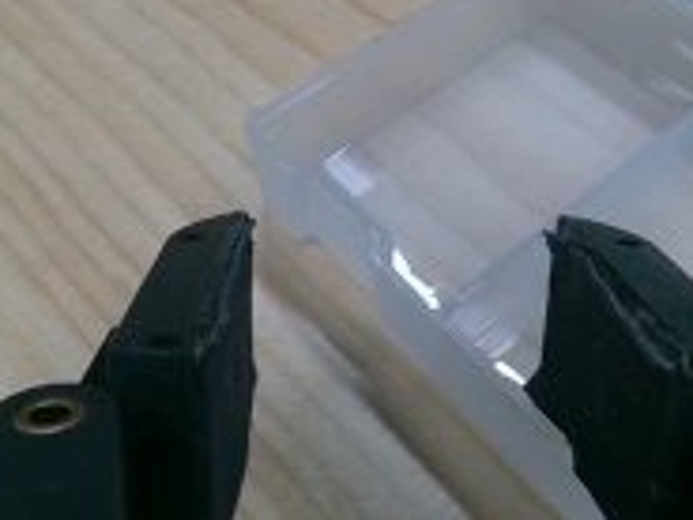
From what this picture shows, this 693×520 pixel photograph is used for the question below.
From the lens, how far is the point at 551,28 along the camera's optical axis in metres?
0.158

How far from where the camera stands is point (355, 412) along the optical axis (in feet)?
0.387

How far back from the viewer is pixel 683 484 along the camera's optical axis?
0.072 m

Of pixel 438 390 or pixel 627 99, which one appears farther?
pixel 627 99

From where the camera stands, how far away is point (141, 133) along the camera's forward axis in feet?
0.480

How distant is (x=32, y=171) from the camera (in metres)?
0.142

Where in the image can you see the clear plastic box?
(668,182)

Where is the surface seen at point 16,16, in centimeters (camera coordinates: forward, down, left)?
(16.3, -4.9, 6.6)

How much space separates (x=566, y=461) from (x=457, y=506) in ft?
0.076

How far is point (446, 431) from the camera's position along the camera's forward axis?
0.116 metres

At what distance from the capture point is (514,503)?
0.111 metres

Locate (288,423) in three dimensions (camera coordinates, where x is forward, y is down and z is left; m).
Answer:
(0.117, 0.023, 0.008)

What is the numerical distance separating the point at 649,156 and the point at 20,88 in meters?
0.113

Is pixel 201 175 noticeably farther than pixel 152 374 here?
Yes

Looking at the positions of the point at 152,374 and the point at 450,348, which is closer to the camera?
the point at 152,374

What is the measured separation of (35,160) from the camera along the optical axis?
0.144m

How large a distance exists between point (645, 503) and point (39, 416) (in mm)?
54

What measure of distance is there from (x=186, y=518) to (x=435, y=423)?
0.051 meters
